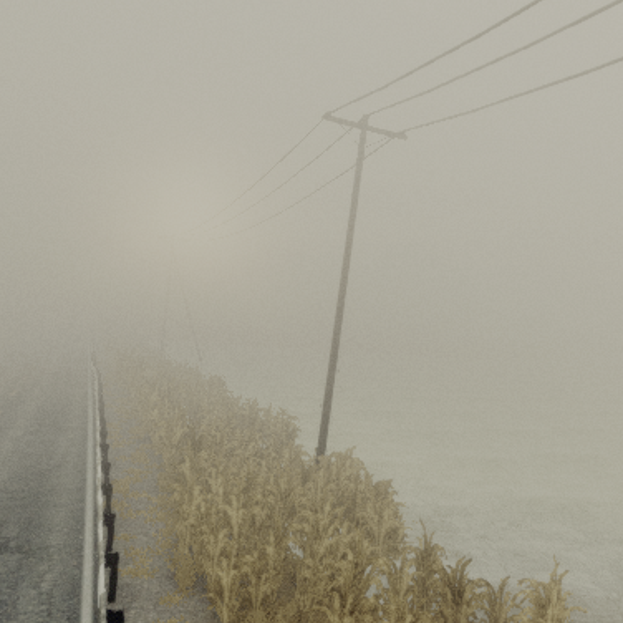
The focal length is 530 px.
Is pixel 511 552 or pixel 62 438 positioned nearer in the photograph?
pixel 511 552

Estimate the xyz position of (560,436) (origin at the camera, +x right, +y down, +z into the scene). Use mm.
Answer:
(14267, 7198, 29169)

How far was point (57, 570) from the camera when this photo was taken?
11226mm

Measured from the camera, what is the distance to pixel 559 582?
8.55 metres

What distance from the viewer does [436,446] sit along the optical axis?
25369mm

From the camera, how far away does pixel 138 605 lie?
10371 millimetres

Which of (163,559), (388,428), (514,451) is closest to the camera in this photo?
(163,559)

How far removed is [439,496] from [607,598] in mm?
6968

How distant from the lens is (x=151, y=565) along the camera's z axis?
39.1 ft

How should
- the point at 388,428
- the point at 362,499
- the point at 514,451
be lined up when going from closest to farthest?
the point at 362,499 → the point at 514,451 → the point at 388,428

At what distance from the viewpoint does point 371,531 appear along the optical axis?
12.5m

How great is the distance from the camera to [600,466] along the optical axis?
23.2 m

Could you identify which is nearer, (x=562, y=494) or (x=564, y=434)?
(x=562, y=494)

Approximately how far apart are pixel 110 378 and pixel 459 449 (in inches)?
959

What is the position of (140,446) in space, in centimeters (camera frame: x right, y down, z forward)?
(-640, 518, 2112)

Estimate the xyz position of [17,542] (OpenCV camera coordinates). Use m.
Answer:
(-6.29, 5.03, 12.35)

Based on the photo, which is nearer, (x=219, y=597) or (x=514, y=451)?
(x=219, y=597)

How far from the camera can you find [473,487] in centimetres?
1909
